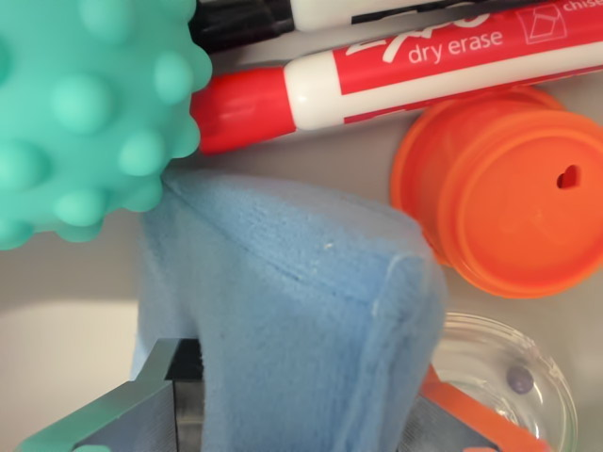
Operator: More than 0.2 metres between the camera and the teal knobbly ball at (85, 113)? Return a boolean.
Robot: false
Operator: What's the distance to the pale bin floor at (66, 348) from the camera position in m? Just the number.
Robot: 0.137
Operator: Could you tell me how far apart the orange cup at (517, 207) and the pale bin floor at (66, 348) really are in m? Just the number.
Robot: 0.124
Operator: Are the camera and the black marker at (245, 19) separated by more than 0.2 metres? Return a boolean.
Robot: false
